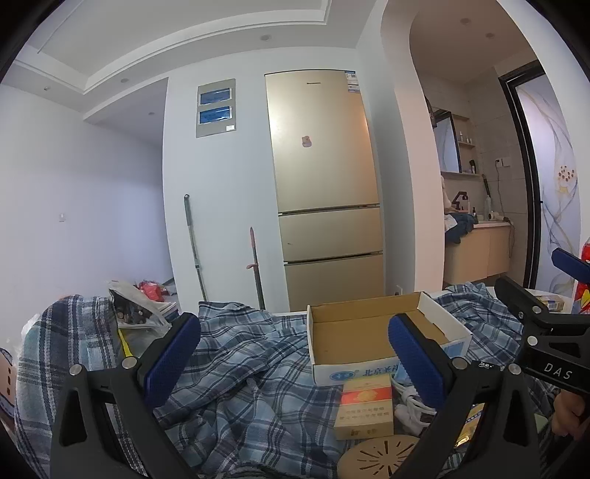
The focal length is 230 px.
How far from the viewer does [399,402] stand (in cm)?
19.2

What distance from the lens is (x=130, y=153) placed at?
2.41m

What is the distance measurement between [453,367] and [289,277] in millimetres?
1093

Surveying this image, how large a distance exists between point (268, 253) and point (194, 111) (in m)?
1.32

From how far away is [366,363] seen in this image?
241 mm

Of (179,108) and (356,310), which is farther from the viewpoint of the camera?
(179,108)

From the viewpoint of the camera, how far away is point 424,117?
42.74 inches

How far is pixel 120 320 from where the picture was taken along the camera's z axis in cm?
32.8

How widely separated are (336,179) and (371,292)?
615mm

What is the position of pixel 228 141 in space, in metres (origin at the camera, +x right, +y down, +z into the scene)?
(-0.492, -0.797, 1.507)

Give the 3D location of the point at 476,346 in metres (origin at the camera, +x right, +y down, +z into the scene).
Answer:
(0.291, 0.157, 0.248)

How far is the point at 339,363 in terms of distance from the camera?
295 millimetres

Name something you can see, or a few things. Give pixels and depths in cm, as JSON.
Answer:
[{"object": "plaid cloth", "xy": [243, 372], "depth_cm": 25.9}]

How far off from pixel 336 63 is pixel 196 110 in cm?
124.3

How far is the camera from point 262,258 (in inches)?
64.49

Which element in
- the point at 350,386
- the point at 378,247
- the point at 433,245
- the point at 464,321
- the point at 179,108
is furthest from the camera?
the point at 179,108

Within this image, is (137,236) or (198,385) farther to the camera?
(137,236)

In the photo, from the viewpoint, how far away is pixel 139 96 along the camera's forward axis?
153.4 centimetres
